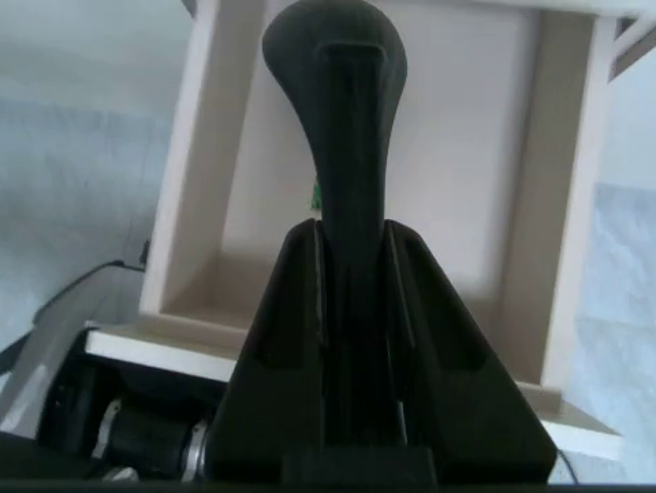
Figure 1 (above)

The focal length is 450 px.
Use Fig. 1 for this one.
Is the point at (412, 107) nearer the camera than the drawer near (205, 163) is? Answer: no
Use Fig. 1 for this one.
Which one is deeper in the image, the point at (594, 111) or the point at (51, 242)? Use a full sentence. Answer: Of the point at (51, 242) and the point at (594, 111), the more distant from the viewpoint is the point at (51, 242).
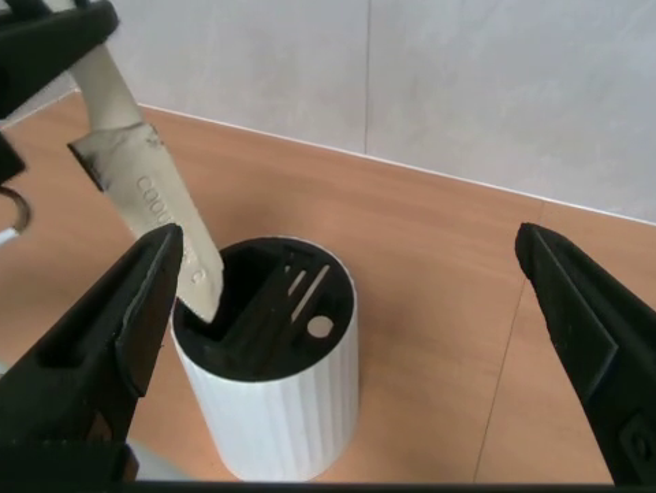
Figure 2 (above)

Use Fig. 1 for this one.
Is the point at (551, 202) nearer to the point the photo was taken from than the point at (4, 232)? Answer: yes
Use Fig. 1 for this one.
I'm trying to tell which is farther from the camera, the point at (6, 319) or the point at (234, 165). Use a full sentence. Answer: Between the point at (6, 319) and the point at (234, 165), the one lying at greater depth is the point at (6, 319).
